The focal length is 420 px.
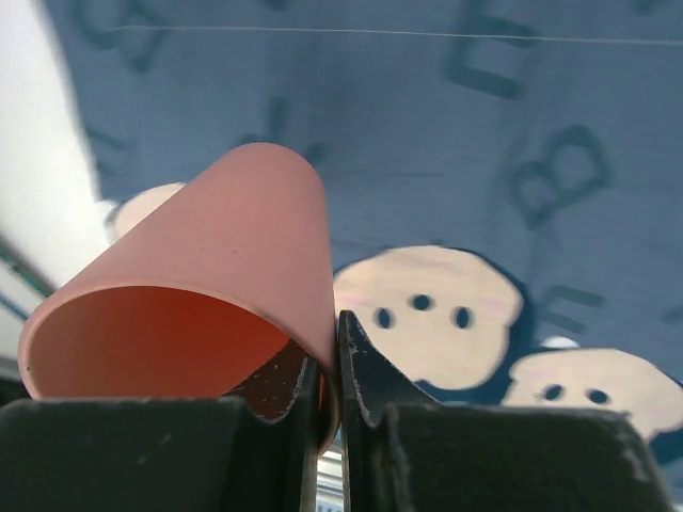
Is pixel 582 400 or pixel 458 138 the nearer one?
pixel 458 138

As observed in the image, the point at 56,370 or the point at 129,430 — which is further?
the point at 56,370

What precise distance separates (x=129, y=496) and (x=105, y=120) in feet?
1.00

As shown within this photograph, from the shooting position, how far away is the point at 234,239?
11.3cm

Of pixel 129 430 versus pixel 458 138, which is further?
pixel 458 138

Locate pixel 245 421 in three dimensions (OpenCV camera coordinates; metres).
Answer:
(-0.008, 0.013, 0.034)

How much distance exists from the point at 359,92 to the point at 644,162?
162mm

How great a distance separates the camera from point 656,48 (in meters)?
0.20

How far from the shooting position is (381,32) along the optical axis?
219 mm

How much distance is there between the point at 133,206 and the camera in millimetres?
308

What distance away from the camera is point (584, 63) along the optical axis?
0.686 feet

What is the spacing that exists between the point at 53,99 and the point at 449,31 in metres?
0.26

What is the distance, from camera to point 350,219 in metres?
0.28

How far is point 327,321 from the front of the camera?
11.5cm

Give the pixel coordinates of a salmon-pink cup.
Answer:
[215,277]

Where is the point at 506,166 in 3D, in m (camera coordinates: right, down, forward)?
(0.096, -0.054, 0.243)

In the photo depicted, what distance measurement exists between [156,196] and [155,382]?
19.5 centimetres

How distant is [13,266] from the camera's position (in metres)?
0.36
